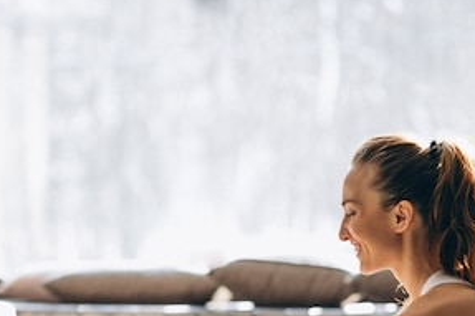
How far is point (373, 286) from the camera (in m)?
4.855
